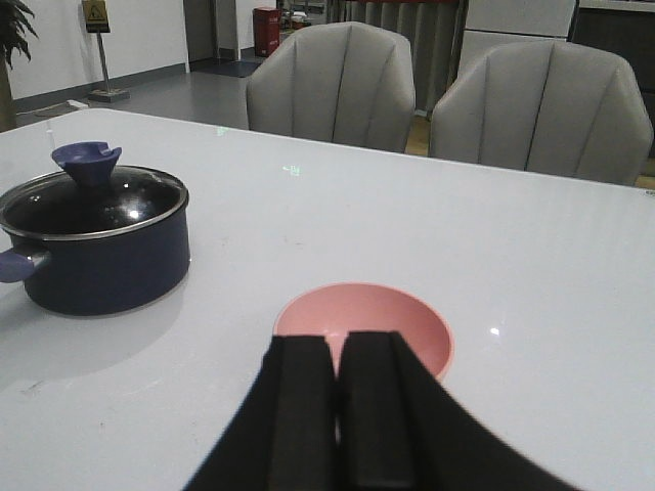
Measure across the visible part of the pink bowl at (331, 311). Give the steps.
Actual size ~ 13.2 cm
Edge pixels: (277, 318), (451, 336)
Size in the image = sqrt((451 - 277)**2 + (336 - 318)**2) = 175 px
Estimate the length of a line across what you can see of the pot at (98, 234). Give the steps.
Actual size ~ 16.6 cm
Edge pixels: (95, 142), (95, 314)
Size in the image = 314 - 142 = 172 px
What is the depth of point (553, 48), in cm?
123.6
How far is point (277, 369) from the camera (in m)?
0.09
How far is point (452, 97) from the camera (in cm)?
122.9
